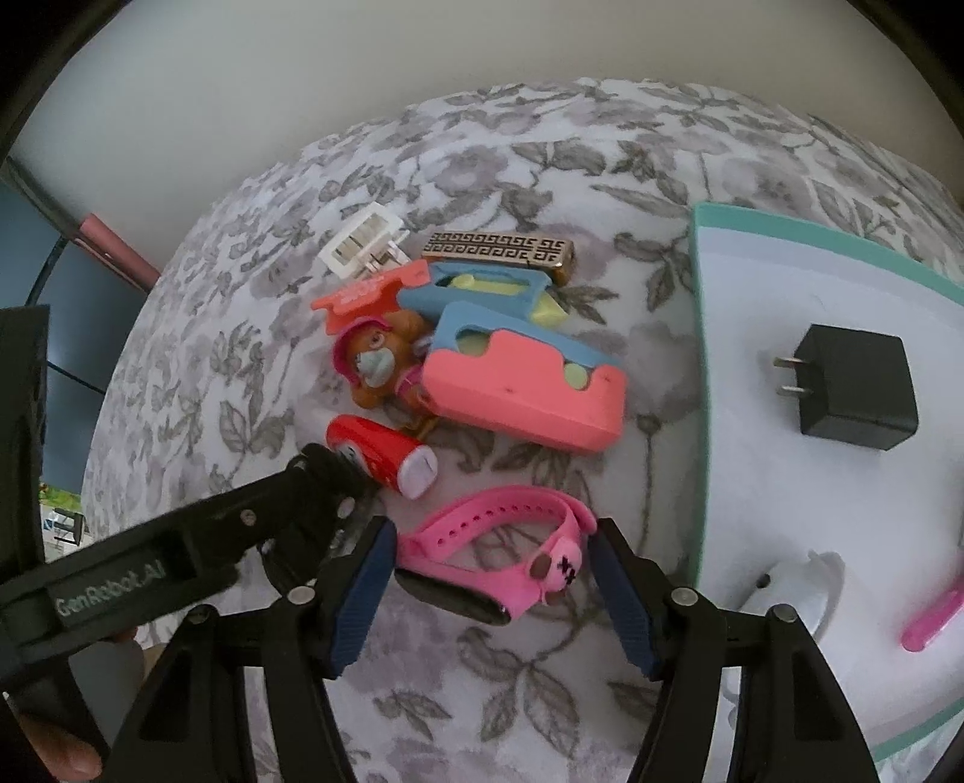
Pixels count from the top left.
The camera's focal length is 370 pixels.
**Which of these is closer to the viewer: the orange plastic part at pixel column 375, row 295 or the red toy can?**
red toy can

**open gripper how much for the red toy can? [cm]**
2.0

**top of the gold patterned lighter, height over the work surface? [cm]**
1.5

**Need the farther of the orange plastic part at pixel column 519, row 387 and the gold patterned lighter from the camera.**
gold patterned lighter

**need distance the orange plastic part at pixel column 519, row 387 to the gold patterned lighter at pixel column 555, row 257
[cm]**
7.8

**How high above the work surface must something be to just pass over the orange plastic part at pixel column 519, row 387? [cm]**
4.9

